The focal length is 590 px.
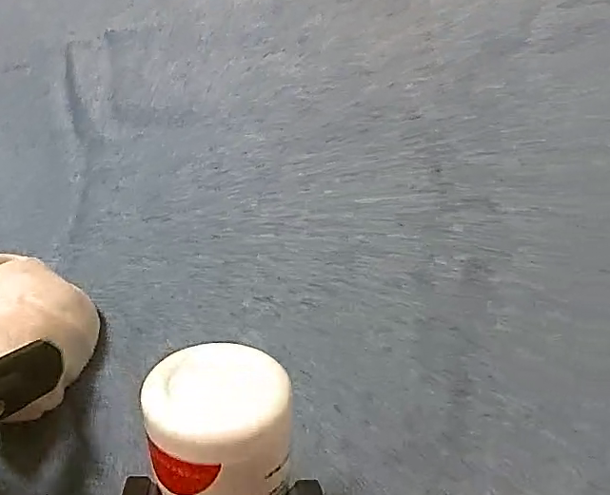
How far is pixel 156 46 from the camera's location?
31.3 cm

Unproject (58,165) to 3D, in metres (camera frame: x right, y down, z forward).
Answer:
(-0.125, -0.045, 0.281)

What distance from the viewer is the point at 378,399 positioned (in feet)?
0.604

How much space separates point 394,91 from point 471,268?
0.093 metres

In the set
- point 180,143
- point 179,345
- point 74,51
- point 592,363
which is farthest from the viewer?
point 74,51

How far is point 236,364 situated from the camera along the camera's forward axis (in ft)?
0.358

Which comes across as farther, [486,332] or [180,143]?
[180,143]

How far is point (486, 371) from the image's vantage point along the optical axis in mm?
181

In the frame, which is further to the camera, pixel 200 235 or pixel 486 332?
pixel 200 235

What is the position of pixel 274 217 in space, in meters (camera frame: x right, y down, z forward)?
(-0.012, -0.012, 0.231)

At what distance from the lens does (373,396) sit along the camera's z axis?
185mm

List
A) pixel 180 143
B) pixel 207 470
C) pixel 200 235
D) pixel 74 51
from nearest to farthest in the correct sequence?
pixel 207 470, pixel 200 235, pixel 180 143, pixel 74 51

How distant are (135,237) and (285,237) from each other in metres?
0.066

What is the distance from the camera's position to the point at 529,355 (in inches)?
7.09

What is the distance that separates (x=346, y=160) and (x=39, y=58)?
23.5 cm

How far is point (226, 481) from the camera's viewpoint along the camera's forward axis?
0.327 feet

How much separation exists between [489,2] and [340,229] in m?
0.156

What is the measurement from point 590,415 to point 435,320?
6.2cm

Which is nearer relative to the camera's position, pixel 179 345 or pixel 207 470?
pixel 207 470

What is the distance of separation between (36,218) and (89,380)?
0.098 m

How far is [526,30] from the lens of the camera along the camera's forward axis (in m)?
0.257

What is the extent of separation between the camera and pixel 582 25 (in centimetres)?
25.3

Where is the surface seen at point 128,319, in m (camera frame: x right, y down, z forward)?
(-0.069, 0.028, 0.221)
